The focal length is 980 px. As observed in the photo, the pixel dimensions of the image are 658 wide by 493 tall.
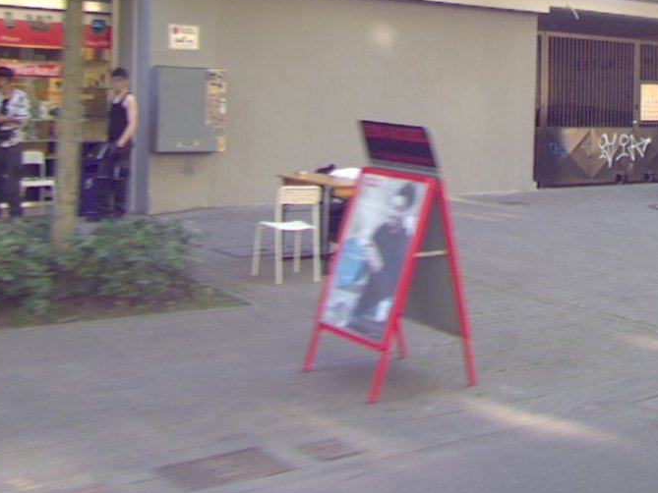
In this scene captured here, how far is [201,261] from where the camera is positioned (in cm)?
893

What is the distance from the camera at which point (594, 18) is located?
1812 centimetres

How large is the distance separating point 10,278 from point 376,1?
27.2 feet

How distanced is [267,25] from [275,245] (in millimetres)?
4159

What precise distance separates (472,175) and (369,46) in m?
2.73

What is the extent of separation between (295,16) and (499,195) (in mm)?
3997

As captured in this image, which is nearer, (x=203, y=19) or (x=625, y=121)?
(x=203, y=19)

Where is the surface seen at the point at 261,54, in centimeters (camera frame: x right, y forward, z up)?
(-90, 1297, 246)

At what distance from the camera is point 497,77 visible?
15.2m

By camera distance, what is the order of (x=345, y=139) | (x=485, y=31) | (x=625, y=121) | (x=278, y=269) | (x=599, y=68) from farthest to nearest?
(x=599, y=68) > (x=625, y=121) > (x=485, y=31) > (x=345, y=139) > (x=278, y=269)

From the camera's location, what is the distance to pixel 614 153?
17.2 metres

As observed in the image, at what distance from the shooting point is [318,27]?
43.9 ft

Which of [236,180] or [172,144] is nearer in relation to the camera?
[172,144]

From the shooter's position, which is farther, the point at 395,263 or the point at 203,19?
the point at 203,19

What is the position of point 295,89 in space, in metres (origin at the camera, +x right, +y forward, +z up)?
(-0.46, 13.29, 2.07)

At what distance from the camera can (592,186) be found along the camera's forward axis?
16.3m

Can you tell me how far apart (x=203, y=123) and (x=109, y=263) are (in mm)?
5498

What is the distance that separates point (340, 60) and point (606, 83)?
33.7ft

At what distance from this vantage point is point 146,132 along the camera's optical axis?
12.4 meters

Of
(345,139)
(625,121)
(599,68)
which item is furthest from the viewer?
(599,68)

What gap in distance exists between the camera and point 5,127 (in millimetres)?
11312

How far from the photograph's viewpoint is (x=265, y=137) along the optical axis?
13162 millimetres

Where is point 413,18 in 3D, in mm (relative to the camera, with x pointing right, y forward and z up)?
(1261, 14235, 3273)
